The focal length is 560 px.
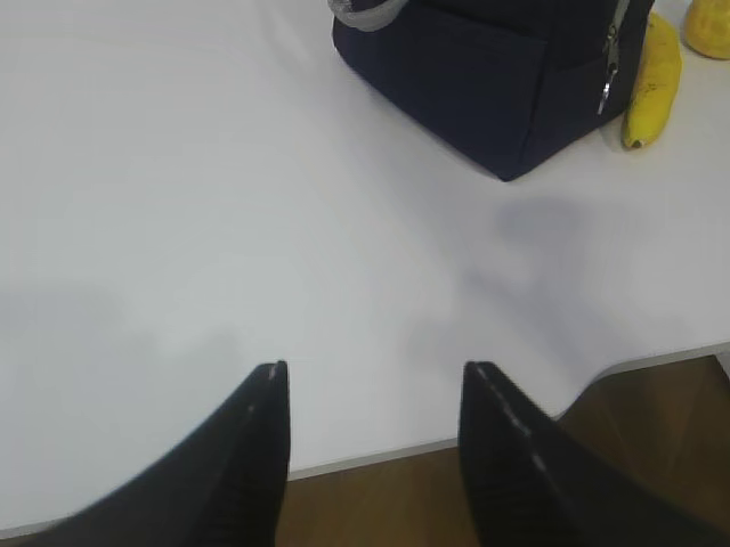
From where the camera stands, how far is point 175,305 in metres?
0.297

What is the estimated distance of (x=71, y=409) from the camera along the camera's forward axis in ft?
0.865

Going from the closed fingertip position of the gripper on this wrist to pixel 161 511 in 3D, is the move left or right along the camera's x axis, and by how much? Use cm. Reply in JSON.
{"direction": "left", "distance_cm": 2.7}

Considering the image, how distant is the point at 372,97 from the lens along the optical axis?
1.326ft

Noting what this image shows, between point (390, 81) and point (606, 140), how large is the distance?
0.150 meters

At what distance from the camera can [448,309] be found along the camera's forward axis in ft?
0.973

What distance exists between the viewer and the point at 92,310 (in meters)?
0.295

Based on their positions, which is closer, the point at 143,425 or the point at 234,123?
the point at 143,425

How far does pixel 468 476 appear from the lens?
0.111 meters

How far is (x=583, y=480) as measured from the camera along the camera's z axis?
0.075 meters

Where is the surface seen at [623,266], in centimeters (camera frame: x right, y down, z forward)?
(14.4, 0.6, 31.5)

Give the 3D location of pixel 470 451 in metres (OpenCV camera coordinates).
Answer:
(0.021, 0.038, 0.110)

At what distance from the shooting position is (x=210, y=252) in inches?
12.52

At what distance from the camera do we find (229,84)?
16.14 inches

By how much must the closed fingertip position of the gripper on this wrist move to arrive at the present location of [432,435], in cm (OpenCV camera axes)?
(2.9, 4.8, 13.8)

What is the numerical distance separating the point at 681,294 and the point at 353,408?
187 mm

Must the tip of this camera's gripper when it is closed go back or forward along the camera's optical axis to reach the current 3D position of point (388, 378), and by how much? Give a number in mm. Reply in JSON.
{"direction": "forward", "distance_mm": 153}

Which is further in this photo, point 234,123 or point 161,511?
point 234,123

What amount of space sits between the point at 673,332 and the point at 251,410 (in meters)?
0.264

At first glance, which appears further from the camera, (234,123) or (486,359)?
(234,123)

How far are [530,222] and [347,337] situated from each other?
13.2cm

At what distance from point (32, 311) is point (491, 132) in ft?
0.886

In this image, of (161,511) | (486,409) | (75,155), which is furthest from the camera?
(75,155)

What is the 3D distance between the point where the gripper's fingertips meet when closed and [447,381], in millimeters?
160

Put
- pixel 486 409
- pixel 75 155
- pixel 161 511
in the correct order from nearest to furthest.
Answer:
pixel 161 511 → pixel 486 409 → pixel 75 155

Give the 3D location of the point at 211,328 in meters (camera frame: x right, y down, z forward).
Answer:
(-0.078, 0.038, 0.289)

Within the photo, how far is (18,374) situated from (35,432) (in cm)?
3.3
